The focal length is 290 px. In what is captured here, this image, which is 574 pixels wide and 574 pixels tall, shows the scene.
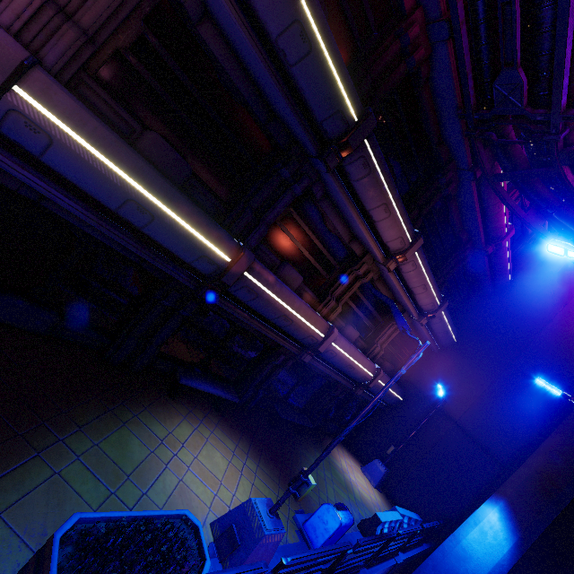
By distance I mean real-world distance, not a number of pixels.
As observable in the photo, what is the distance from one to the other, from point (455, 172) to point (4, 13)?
12.7 metres

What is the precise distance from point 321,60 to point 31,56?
16.4ft

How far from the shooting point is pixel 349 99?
22.2 ft

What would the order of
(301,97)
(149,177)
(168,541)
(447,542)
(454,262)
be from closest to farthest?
(168,541), (149,177), (301,97), (447,542), (454,262)

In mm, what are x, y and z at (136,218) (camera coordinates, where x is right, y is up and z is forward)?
(-3049, 1392, 5824)

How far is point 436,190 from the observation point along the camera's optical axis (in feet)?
37.0

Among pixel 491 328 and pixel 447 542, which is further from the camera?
pixel 491 328

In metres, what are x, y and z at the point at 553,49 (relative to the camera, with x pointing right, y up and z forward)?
(6.00, 5.33, 6.45)

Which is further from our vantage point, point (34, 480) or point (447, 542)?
point (447, 542)

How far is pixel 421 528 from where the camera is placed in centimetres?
1008

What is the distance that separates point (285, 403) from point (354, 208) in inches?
366

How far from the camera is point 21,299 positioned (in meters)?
6.32

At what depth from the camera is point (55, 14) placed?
15.0 feet

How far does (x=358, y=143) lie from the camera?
7305 millimetres

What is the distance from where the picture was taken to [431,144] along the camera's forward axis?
1033 centimetres

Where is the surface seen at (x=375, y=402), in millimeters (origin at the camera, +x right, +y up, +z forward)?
(1792, -2337, 5820)

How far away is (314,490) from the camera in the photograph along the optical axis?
33.4ft

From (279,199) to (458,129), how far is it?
6.77 meters

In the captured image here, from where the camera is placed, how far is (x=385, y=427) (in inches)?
669

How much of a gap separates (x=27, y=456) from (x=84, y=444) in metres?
0.94

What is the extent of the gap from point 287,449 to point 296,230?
329 inches

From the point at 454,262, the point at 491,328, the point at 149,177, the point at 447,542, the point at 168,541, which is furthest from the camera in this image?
the point at 491,328

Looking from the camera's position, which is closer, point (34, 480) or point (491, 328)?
point (34, 480)
